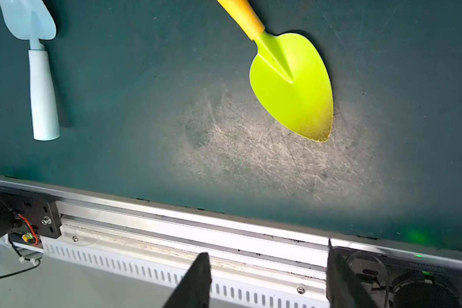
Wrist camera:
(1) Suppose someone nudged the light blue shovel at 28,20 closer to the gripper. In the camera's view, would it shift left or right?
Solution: Right.
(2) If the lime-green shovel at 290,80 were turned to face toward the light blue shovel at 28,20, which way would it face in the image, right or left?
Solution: Left.
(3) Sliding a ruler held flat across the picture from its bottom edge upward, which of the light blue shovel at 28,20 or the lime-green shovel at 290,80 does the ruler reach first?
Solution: The lime-green shovel.
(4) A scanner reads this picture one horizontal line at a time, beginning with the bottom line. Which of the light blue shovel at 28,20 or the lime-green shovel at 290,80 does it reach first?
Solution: The lime-green shovel.
